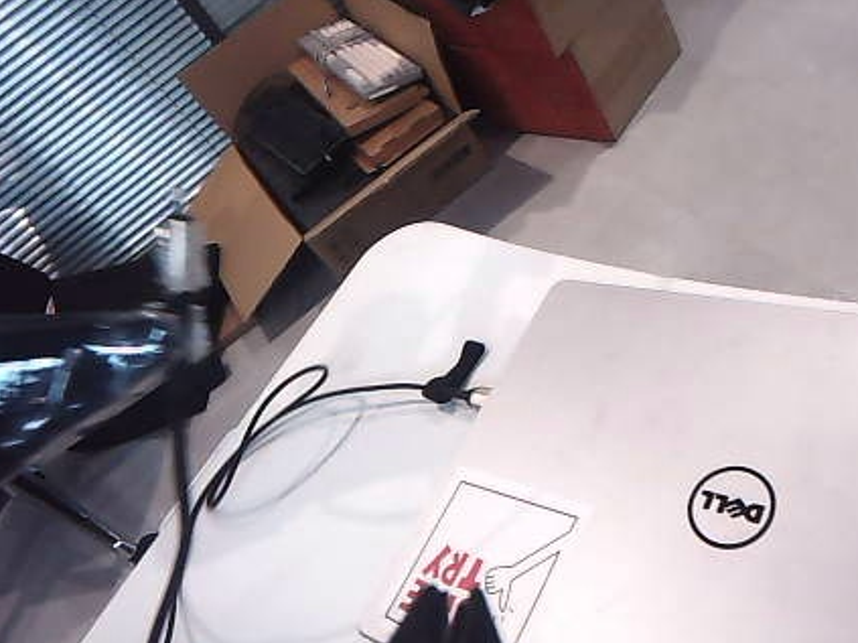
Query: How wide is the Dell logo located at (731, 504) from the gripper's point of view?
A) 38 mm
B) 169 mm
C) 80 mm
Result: A) 38 mm
